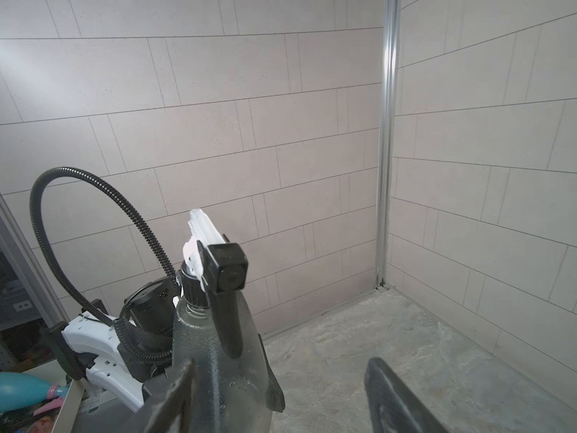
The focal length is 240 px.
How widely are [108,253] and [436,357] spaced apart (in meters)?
0.905

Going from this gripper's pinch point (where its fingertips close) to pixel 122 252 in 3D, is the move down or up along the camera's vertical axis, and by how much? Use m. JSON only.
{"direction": "down", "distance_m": 0.033}

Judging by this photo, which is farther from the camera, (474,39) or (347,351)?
(347,351)

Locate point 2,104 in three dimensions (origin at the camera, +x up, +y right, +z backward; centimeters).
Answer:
(20.6, -56.4, -47.1)

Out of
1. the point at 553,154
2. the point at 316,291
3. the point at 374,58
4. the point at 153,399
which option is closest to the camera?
the point at 153,399

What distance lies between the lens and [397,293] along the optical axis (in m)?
0.901

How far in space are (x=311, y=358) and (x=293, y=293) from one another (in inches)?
8.68

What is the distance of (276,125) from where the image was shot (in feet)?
2.287

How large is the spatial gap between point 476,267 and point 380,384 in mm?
746

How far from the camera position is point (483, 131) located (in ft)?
1.907

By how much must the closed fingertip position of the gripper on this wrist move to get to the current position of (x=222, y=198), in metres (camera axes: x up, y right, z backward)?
(0.099, -0.187, -0.594)

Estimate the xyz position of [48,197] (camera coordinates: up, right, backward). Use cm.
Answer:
(4.0, -54.1, -53.0)

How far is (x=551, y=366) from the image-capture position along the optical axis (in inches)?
21.58

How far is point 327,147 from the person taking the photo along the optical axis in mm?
776

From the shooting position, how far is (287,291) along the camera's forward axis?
0.851 meters

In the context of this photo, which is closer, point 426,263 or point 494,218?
point 494,218

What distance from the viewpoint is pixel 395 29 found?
0.727 meters

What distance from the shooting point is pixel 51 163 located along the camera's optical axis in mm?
519

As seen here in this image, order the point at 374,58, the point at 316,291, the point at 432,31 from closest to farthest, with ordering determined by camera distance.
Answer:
the point at 432,31 < the point at 374,58 < the point at 316,291

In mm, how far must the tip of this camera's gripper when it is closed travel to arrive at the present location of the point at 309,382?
647

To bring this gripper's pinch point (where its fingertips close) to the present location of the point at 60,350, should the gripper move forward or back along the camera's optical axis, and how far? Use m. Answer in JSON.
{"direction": "forward", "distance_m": 0.308}

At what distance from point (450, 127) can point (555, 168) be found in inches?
8.88

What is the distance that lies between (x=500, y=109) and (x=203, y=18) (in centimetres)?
68.0

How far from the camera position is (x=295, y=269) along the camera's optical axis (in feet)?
2.759

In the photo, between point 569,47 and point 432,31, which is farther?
point 432,31

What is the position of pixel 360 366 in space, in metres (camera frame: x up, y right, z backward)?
(-0.385, 0.197, -0.652)

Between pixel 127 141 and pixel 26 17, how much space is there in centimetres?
24.4
